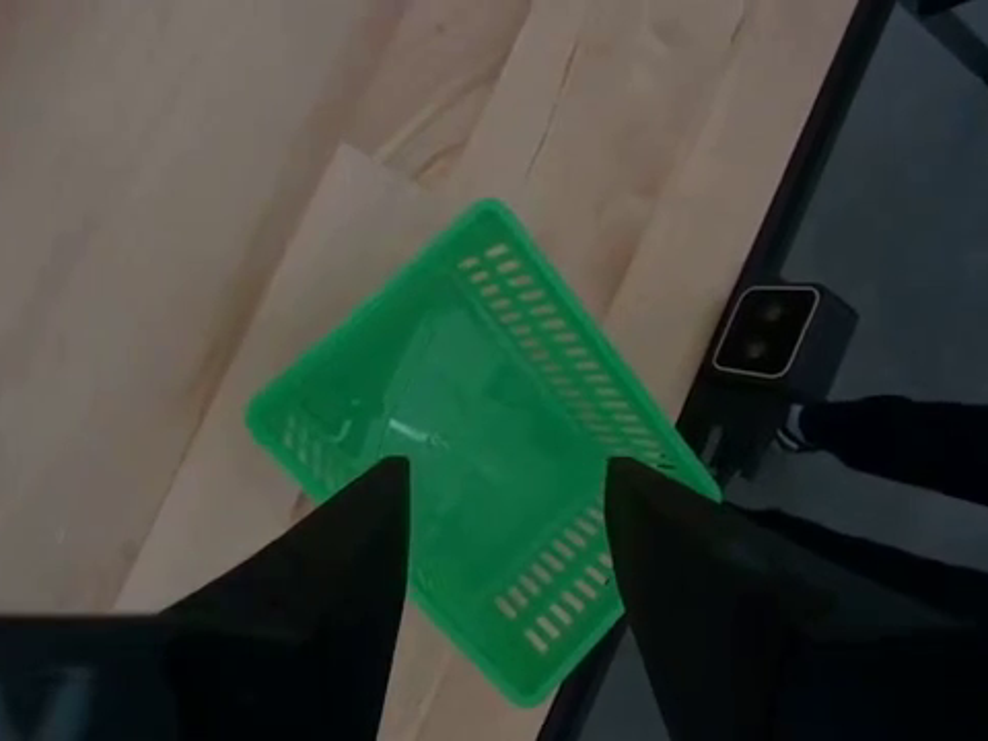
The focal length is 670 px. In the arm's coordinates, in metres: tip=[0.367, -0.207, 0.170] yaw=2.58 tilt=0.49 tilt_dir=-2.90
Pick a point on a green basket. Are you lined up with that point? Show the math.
Green basket: pixel (482, 445)
Spot straight below the gripper: (337, 422)
Offset right in the image: about 0.063 m
Offset up in the image: about -0.011 m
Image right, in the arm's axes = (cos(yaw), sin(yaw)) = (cos(2.58), sin(2.58)) = (-0.846, 0.533)
Image up, in the arm's axes = (-sin(yaw), cos(yaw)) = (-0.533, -0.846)
Move = offset right * image right + offset up * image up = 0.063 * (-0.846, 0.533) + (-0.011) * (-0.533, -0.846) = (-0.047, 0.043) m
Target = tip + move = (0.367, -0.207) + (-0.047, 0.043) = (0.320, -0.164) m
Distance to move = sqrt((-0.047)^2 + 0.043^2) = 0.064 m
Lined up (within 0.02 m)? 0.064 >= 0.02, so no
